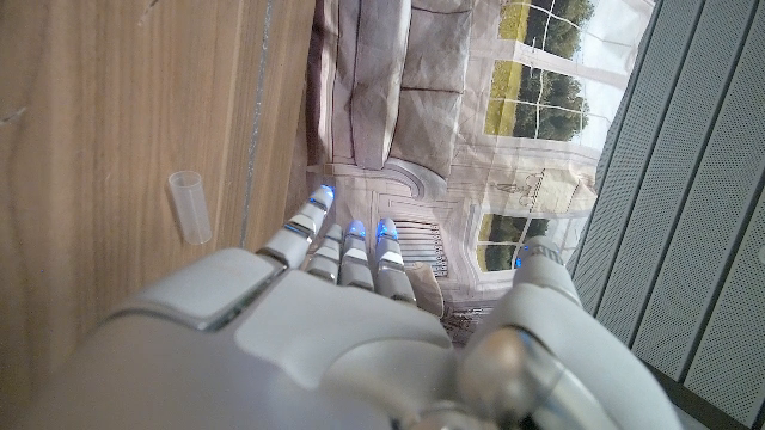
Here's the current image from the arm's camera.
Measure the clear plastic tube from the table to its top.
1.8 centimetres
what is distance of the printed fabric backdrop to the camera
64.4 centimetres
